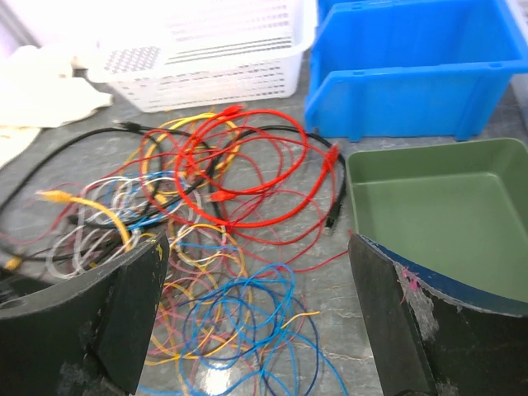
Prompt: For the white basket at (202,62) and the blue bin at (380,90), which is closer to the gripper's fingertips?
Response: The blue bin.

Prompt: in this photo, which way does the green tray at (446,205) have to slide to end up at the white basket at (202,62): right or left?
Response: Left.

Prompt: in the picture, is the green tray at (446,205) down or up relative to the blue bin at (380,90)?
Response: Down.

